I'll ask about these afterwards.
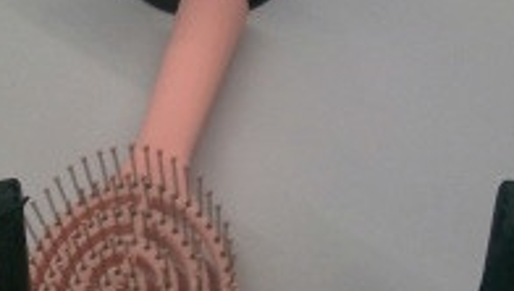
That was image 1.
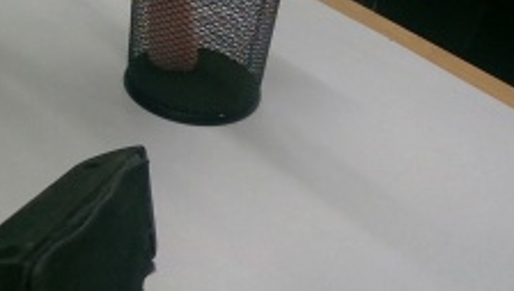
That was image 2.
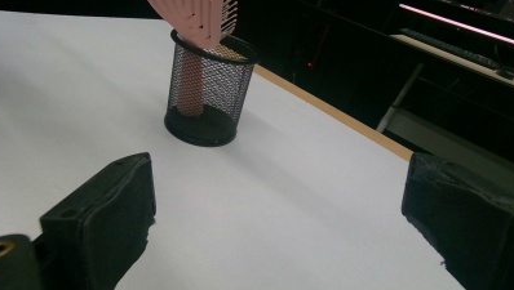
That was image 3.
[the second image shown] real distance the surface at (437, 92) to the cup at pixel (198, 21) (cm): 22.1
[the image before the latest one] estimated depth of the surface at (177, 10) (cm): 25.5
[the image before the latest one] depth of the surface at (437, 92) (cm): 39.0
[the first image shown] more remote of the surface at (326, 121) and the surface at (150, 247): surface at (326, 121)
